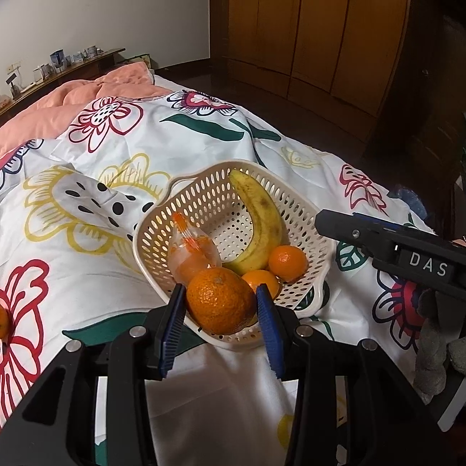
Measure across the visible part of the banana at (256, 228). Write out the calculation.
Real span: about 9.3 cm
Endpoints: (254, 270), (260, 183)
Apparent span = sqrt((260 - 254)^2 + (270 - 183)^2) = 87 px
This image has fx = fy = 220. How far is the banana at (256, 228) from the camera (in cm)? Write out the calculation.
Distance from the camera = focal length * real span / apparent span = 220 * 9.3 / 87 = 23.5 cm
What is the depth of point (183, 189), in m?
0.229
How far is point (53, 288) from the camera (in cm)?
12.8
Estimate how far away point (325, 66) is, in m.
1.111
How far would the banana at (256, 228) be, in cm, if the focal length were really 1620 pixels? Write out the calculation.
Distance from the camera = focal length * real span / apparent span = 1620 * 9.3 / 87 = 173.2 cm
